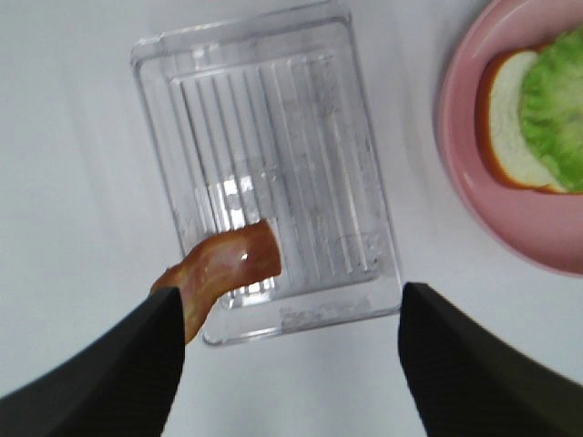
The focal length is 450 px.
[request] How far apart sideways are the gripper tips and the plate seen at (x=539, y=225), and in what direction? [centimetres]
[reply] right: 17.7 centimetres
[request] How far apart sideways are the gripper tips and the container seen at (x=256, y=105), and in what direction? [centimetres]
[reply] left: 2.0 centimetres
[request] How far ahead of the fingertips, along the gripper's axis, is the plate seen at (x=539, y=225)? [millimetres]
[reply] about 186 millimetres
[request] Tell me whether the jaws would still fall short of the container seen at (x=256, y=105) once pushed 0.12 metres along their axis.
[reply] yes
